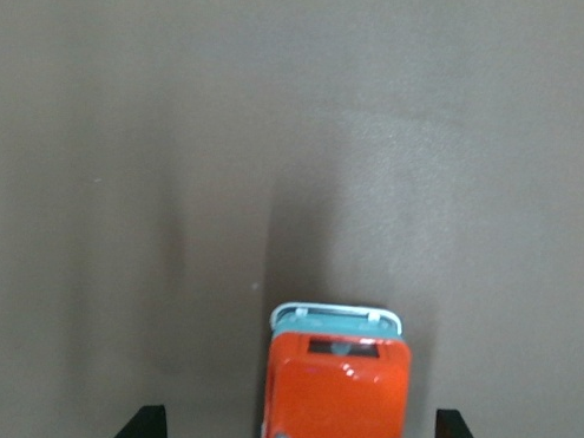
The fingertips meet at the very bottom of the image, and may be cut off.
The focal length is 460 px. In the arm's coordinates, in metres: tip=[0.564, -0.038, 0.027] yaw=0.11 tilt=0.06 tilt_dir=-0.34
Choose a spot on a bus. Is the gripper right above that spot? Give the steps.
Bus: at (335, 435)
Spot straight below the gripper: (305, 420)
Gap right in the image ≈ 0.009 m
Gap up in the image ≈ 0.003 m
Image right, in the arm's axes = (cos(yaw), sin(yaw)) = (cos(0.11), sin(0.11)) = (0.994, 0.110)
Image up, in the arm's axes = (-sin(yaw), cos(yaw)) = (-0.110, 0.994)
Move = gap right × image right + gap up × image up = 0.009 × (0.994, 0.110) + 0.003 × (-0.110, 0.994) = (0.009, 0.004) m
New position = tip + move = (0.564, -0.038) + (0.009, 0.004) = (0.573, -0.034) m
Length of the move = √(0.009² + 0.004²) = 0.010 m
Lined up (within 0.02 m)? 0.010 < 0.02, so yes
